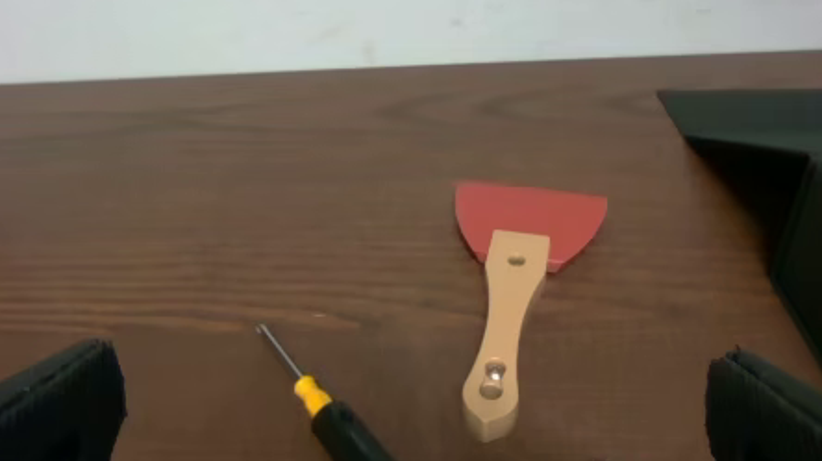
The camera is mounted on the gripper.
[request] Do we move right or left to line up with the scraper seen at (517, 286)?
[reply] Right.
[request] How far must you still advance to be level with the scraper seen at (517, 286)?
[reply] Approximately 0.189 m.
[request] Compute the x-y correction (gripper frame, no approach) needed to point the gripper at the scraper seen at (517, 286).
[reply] Right 0.053 m / down 0.126 m.
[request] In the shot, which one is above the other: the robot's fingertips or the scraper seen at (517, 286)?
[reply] The scraper seen at (517, 286).
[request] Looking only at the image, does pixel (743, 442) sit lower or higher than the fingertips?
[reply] Lower.
